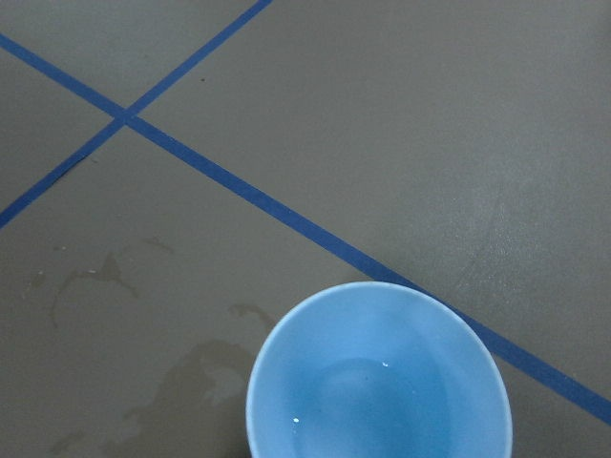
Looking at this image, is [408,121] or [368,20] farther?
[368,20]

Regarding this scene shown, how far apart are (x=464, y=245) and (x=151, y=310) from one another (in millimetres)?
173

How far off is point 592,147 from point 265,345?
0.797ft

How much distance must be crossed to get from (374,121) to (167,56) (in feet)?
0.54

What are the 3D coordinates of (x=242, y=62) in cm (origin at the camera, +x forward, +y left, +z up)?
(32.3, 4.7, 12.1)

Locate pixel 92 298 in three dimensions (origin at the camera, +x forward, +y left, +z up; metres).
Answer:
(0.239, 0.116, -0.038)

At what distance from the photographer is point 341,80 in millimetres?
309

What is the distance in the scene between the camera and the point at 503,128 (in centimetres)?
28.1

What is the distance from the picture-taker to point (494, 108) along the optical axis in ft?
0.95

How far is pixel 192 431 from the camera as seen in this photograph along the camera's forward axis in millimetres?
204

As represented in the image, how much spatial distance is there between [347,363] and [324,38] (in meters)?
0.24

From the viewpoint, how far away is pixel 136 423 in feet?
0.68

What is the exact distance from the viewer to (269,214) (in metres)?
0.26

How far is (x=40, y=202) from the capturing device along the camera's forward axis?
0.890 feet

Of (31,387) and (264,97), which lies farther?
(264,97)

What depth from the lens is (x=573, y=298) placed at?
8.88 inches

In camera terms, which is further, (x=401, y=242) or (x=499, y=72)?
(x=499, y=72)

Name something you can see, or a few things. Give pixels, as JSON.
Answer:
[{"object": "little water", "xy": [381, 401]}]
